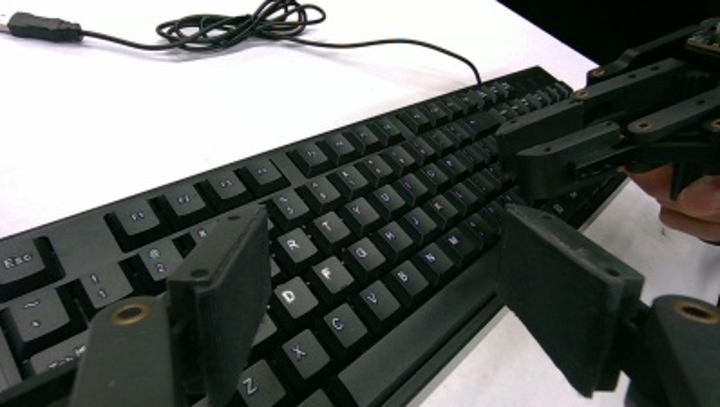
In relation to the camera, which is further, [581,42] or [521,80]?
[581,42]

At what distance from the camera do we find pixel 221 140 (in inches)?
8.69

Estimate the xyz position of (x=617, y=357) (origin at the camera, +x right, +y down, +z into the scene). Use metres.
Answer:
(0.044, 0.026, 0.067)

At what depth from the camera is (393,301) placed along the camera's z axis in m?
0.16

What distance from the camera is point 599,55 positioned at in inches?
23.25

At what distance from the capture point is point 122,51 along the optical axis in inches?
9.67

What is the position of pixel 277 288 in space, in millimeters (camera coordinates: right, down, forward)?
(-31, 32, 149)

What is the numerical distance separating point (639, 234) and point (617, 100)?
138mm

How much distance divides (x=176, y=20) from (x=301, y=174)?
16.2 cm

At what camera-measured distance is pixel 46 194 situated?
0.549ft

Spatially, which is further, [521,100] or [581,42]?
[581,42]

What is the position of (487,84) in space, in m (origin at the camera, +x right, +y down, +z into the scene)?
(0.105, -0.098, 0.324)

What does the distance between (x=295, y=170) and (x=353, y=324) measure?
3.24 inches

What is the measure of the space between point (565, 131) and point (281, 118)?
0.16 metres

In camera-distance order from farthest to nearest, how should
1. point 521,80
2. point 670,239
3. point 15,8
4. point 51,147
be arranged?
point 521,80, point 670,239, point 15,8, point 51,147

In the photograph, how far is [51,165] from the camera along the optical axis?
0.18 m

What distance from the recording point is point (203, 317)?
64 millimetres

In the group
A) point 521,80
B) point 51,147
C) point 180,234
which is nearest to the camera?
point 180,234

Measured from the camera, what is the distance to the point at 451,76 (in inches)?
13.85

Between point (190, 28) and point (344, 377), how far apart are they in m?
0.26

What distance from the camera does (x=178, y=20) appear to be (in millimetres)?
265

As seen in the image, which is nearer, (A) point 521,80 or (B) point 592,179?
(B) point 592,179

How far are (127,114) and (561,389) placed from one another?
0.26m
